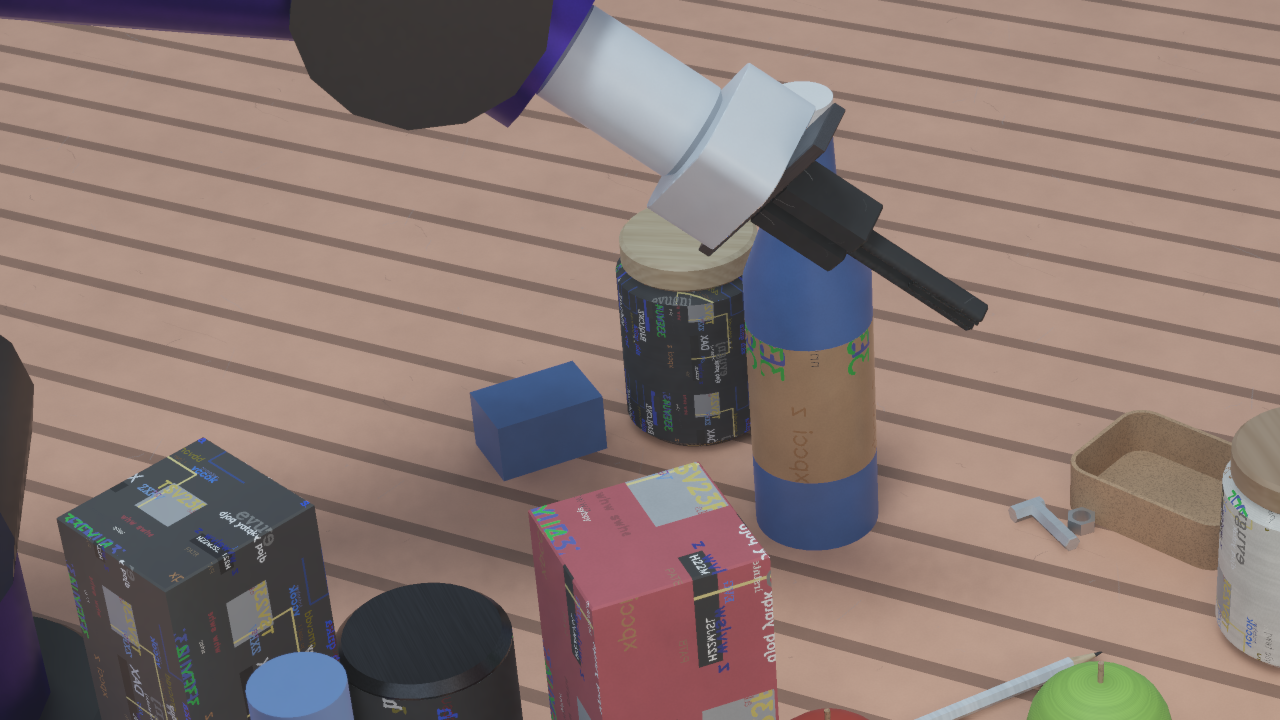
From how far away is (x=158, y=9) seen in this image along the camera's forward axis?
43.62 inches

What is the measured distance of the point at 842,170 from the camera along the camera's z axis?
1676 millimetres

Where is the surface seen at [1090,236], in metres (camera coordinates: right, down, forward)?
(0.252, -0.069, 1.595)

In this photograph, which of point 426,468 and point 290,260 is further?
point 290,260

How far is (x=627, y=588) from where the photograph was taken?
1029mm

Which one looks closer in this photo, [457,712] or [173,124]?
[457,712]

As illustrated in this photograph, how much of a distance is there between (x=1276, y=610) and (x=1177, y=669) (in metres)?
0.06

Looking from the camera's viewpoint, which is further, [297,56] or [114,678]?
[297,56]

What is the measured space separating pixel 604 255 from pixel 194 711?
59.0 centimetres

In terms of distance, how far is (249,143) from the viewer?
175.4cm

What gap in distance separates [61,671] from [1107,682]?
46.4 cm

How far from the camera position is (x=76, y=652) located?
1.29 meters

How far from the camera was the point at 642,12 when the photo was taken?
186.8cm

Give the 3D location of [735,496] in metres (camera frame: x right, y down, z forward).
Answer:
(0.047, 0.068, 1.413)

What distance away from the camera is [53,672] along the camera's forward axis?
127.7 cm

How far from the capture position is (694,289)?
1395 mm

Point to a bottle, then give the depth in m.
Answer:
(811, 387), 1.319 m

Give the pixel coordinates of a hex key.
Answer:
[1045,520]

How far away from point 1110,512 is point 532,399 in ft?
0.97
